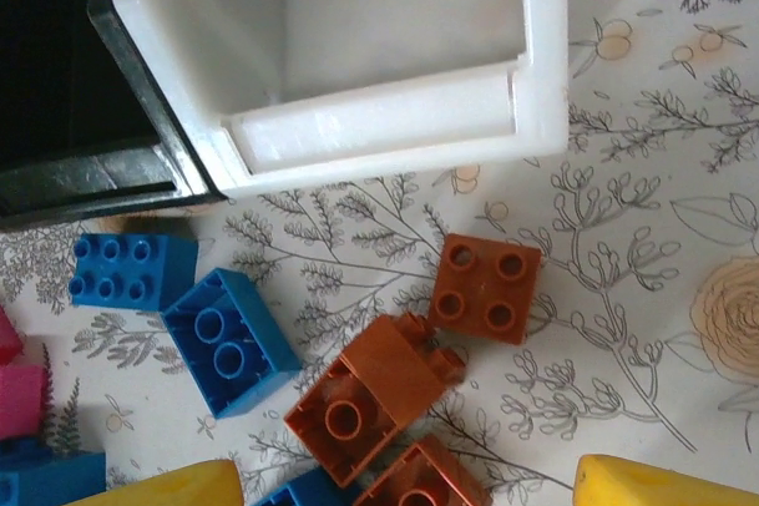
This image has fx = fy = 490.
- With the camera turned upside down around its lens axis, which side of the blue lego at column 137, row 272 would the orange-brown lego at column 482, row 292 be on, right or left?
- Left
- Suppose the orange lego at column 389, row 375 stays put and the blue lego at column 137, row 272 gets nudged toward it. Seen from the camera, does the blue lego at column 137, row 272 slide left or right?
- Right
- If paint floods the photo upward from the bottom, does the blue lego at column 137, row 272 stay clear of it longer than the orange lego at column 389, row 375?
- Yes
